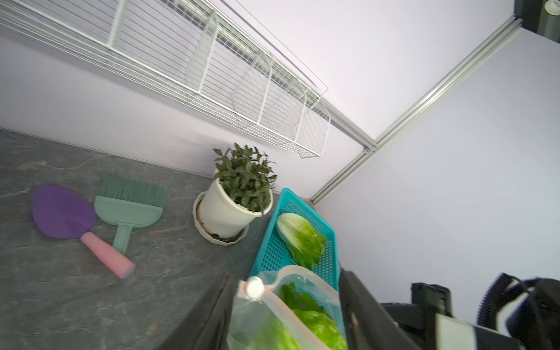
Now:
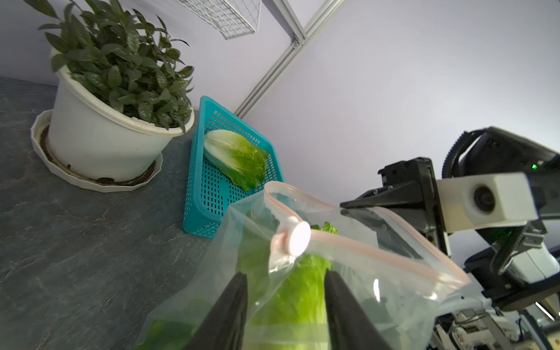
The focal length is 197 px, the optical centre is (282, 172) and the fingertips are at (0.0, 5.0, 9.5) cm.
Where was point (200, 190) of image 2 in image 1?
[264, 257]
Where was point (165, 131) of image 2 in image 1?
[251, 213]
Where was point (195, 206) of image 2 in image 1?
[256, 268]
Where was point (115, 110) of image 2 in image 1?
[231, 199]
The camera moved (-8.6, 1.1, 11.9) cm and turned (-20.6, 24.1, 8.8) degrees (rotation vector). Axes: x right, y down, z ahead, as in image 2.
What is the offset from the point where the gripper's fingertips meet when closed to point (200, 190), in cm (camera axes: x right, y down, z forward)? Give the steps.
In image 1: (264, 257)
Lens distortion: small, but non-square pixels can throw off triangulation
Depth ~ 32.5 cm
Right of the camera ~ -13.6 cm
Down from the camera ~ 2.8 cm
Offset = (right, down, depth) - fingertips = (-13.6, 2.8, 32.5) - (0.0, 5.0, 9.5) = (-13.6, -2.2, 23.0) cm
Would closing now pinch that exact spot? no
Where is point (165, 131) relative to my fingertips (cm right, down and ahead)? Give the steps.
In image 1: (251, 213)
Lens distortion: small, but non-square pixels can throw off triangulation
Depth ~ 27.0 cm
Right of the camera ~ -16.1 cm
Down from the camera ~ -5.2 cm
Offset = (right, down, depth) - fingertips = (-16.1, -5.2, 27.0) - (0.0, 5.0, 9.5) = (-16.1, -10.2, 17.5) cm
Would closing now pinch that exact spot? no
